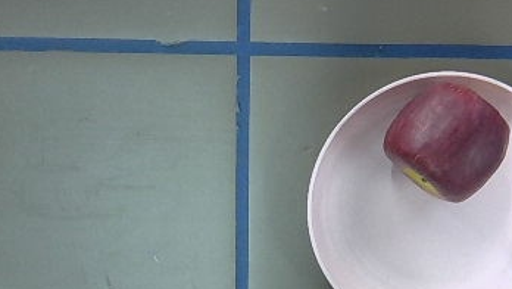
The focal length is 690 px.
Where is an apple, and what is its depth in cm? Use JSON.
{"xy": [449, 136], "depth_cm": 43.7}
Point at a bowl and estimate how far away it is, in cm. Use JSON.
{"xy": [430, 267], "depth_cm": 52.5}
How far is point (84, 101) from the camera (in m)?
0.505
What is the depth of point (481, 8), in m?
0.492
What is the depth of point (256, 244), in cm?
52.7
